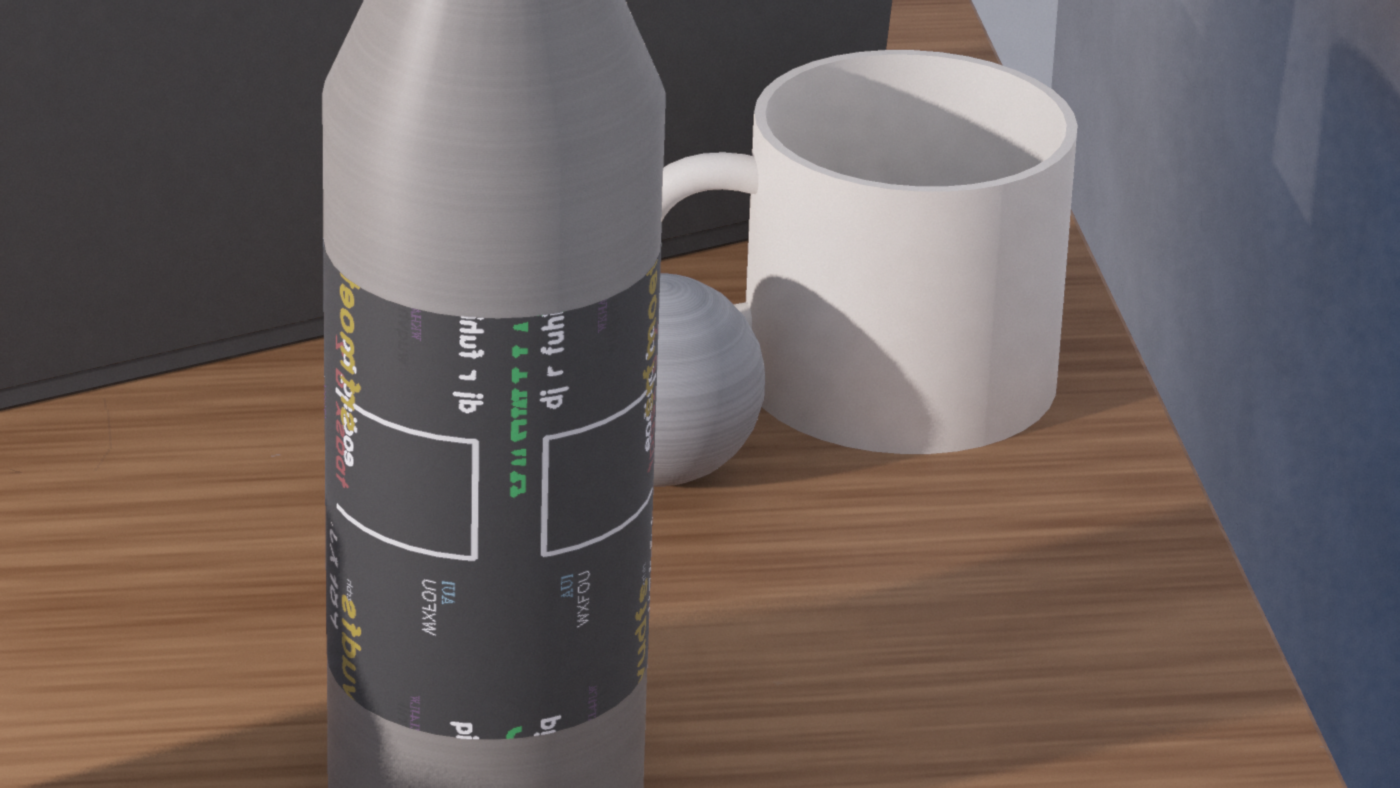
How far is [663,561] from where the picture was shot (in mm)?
1218

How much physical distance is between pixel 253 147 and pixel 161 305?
5.2cm

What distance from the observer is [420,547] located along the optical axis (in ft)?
3.44

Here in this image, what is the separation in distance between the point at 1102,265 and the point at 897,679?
0.59 m

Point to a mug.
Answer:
(903, 266)

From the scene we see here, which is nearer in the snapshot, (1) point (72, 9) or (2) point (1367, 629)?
(1) point (72, 9)

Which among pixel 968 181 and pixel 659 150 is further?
pixel 968 181

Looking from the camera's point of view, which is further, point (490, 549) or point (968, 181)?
point (968, 181)

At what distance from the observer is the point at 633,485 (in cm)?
106.0

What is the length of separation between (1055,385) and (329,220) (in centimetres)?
32.4

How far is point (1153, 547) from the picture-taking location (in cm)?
123.2

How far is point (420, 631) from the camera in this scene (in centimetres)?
105.9

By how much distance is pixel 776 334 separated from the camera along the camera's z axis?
1275 mm

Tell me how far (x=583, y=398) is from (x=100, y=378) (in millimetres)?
287

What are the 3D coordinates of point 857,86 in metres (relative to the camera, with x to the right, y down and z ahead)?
(0.044, -0.086, 1.308)

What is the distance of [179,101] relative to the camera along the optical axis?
4.085 ft

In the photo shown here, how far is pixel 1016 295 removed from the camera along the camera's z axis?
1258mm

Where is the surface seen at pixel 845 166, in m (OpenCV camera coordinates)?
(0.041, -0.064, 1.319)
